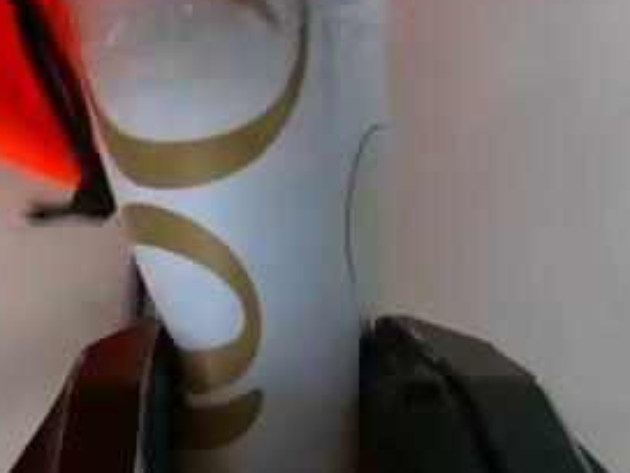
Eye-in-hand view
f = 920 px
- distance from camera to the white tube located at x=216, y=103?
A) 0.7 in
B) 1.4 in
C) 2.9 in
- C
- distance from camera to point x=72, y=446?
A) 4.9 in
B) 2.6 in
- B
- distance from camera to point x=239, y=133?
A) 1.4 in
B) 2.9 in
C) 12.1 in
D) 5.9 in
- B
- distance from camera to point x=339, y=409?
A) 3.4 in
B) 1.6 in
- A
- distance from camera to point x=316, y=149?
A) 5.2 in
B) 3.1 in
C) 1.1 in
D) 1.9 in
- B
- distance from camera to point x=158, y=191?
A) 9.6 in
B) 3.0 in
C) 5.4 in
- B
